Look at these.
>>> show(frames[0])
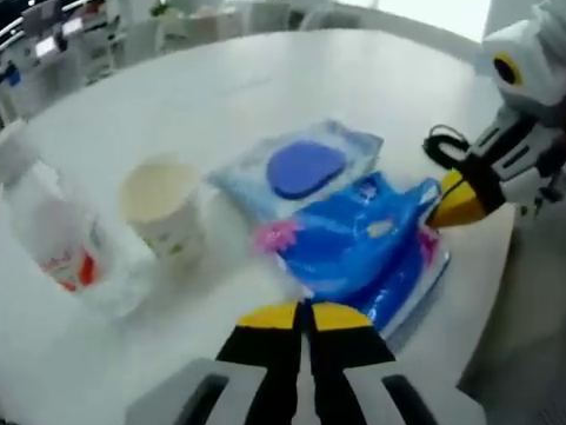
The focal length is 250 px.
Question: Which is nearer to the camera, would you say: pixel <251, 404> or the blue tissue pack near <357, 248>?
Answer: Pixel <251, 404>.

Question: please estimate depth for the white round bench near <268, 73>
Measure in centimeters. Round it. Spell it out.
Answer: Fifty-six centimetres.

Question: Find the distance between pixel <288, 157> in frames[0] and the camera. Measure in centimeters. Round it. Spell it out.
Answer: Thirty centimetres.

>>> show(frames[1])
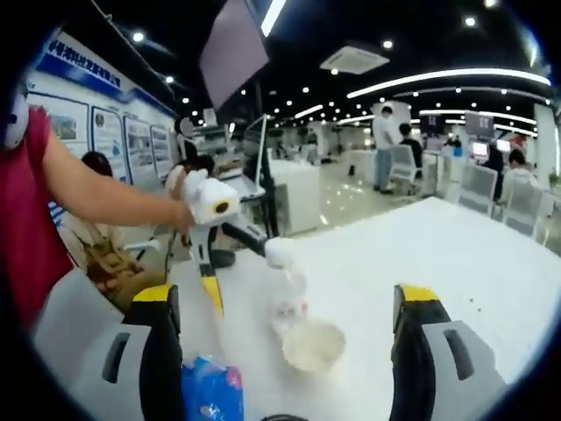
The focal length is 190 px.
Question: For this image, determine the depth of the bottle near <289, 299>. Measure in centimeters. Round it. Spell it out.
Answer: Twenty-one centimetres.

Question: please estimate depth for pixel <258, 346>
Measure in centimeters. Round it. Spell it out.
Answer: Twenty-four centimetres.

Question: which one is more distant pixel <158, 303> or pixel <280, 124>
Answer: Pixel <280, 124>.

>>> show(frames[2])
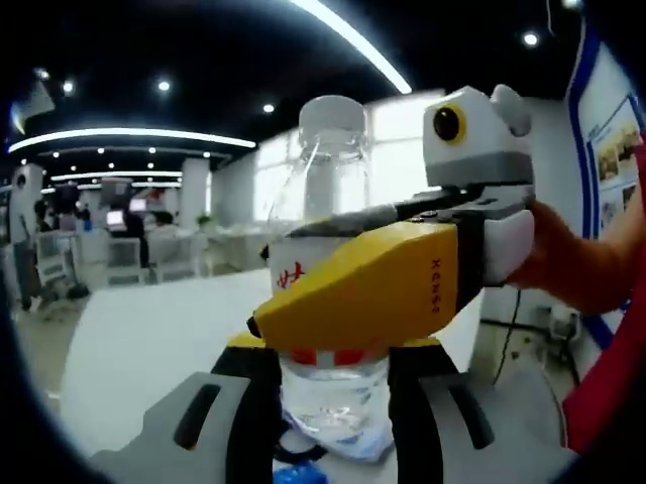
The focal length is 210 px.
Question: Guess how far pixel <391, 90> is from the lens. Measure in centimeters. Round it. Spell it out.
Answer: Two hundred forty-two centimetres.

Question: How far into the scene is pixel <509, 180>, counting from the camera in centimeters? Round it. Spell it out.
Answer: Nine centimetres.

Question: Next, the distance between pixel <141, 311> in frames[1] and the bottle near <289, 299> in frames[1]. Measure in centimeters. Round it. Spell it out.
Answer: Eighteen centimetres.

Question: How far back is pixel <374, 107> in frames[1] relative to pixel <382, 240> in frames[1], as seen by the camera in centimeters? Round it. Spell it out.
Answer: Four hundred four centimetres.

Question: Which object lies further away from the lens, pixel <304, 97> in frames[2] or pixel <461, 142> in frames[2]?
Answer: Pixel <304, 97> in frames[2].

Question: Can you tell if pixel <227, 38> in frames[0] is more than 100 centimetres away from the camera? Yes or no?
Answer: Yes.

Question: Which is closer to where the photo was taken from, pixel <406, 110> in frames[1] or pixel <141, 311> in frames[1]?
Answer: Pixel <141, 311> in frames[1].

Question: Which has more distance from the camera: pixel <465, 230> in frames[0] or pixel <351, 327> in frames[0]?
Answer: Pixel <465, 230> in frames[0].

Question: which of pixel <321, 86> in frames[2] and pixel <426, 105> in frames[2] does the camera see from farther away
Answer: Pixel <321, 86> in frames[2].

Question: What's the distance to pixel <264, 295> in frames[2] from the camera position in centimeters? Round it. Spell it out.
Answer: Eighty-eight centimetres.

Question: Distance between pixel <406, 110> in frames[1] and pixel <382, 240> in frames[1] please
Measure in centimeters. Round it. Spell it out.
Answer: Five hundred seventy-eight centimetres.

